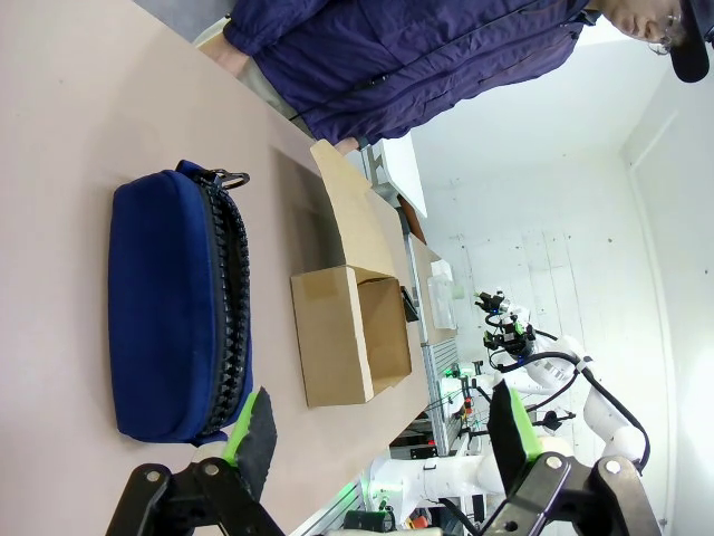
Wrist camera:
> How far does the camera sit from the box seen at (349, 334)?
roughly 51.6 cm
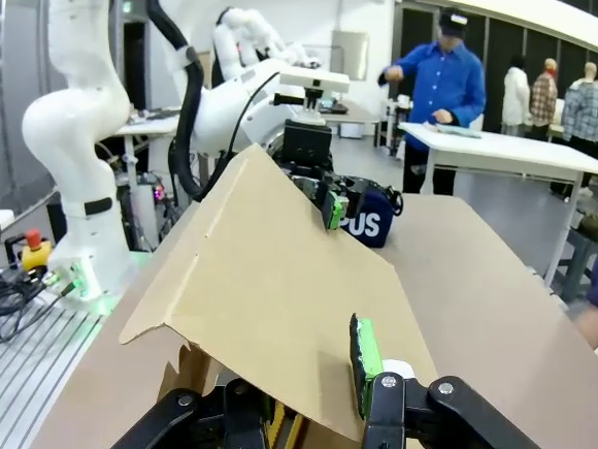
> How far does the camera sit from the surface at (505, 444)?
roughly 8.0 cm
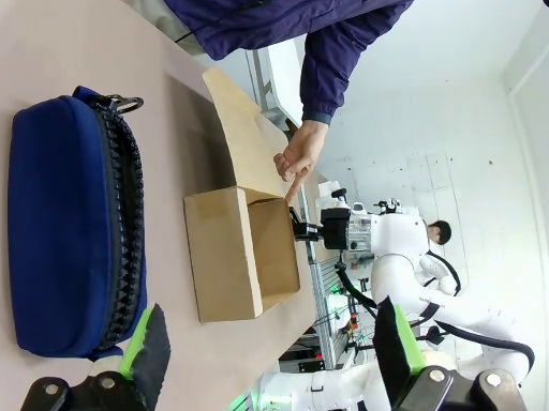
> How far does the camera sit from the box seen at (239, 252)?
roughly 51.6 cm
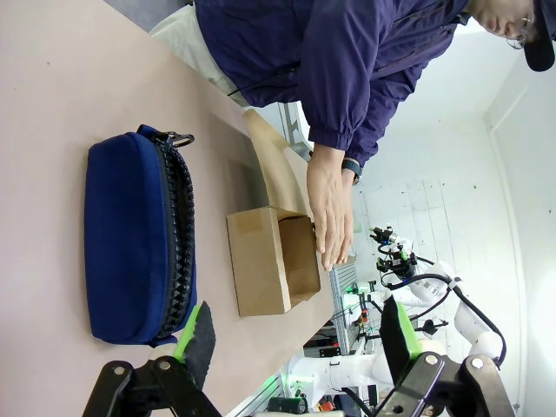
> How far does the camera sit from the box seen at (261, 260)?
roughly 52.4 cm
